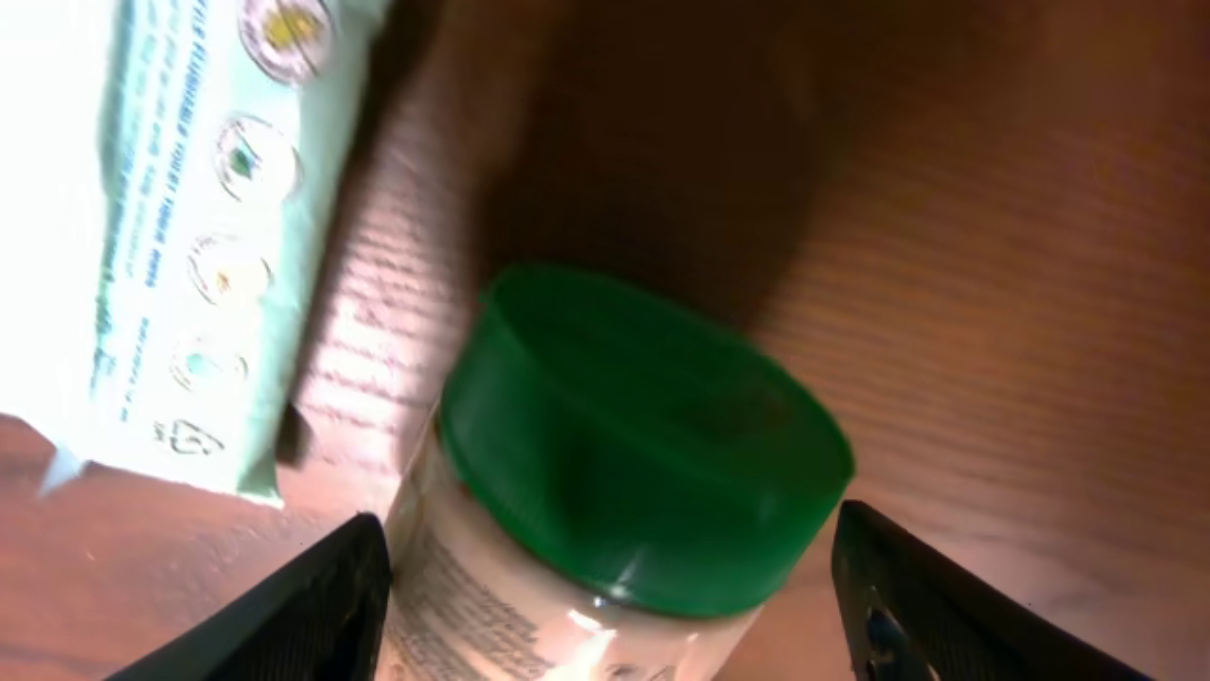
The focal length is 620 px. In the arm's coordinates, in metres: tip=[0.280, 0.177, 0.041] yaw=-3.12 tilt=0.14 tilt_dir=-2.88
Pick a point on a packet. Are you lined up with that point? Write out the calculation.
Packet: at (171, 261)
Going straight down, the gripper lands at: (598, 563)
Gap right in the picture ≈ -0.063 m
Gap up in the picture ≈ 0.043 m
Picture right, in the arm's axes = (cos(yaw), sin(yaw)) = (cos(-3.12), sin(-3.12)) = (-1.000, -0.022)
Picture up, in the arm's axes = (-sin(yaw), cos(yaw)) = (0.022, -1.000)
Move = gap right × picture right + gap up × picture up = -0.063 × (-1.000, -0.022) + 0.043 × (0.022, -1.000) = (0.064, -0.042) m
Goal = tip + move = (0.280, 0.177) + (0.064, -0.042) = (0.344, 0.135) m
Length of the move = √(0.064² + (-0.042)²) = 0.077 m
Lined up (within 0.02 m)? 0.077 ≥ 0.02, so no
